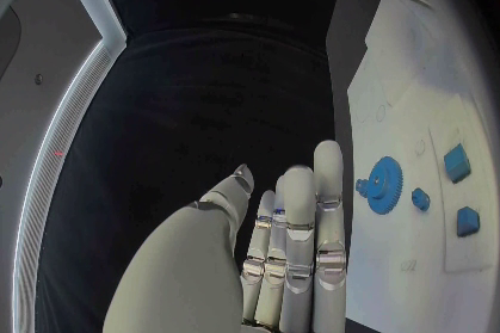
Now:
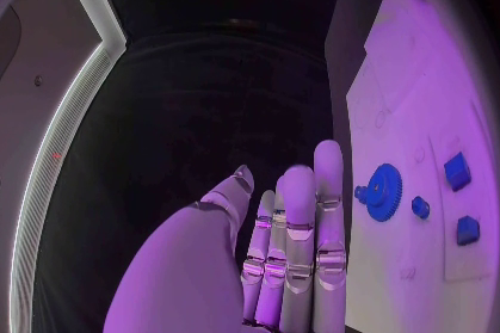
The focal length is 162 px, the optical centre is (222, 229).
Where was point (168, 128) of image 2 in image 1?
[169, 124]
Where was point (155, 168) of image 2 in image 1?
[157, 164]
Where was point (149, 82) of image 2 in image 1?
[150, 79]
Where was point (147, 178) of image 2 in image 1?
[148, 174]
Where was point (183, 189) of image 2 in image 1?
[184, 184]
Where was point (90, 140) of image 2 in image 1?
[91, 137]
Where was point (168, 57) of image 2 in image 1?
[169, 54]
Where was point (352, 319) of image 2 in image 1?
[353, 312]
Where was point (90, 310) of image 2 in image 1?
[92, 307]
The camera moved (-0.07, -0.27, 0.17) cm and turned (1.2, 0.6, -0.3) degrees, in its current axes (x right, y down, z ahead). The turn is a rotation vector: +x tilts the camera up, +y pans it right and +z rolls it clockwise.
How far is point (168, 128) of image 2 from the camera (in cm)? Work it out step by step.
Match in image 1: (169, 124)
Lens distortion: too large to triangulate
Depth by eye ≈ 75.0 cm
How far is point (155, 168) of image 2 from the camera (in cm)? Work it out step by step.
Match in image 1: (157, 164)
Lens distortion: too large to triangulate
Depth by eye ≈ 71.8 cm
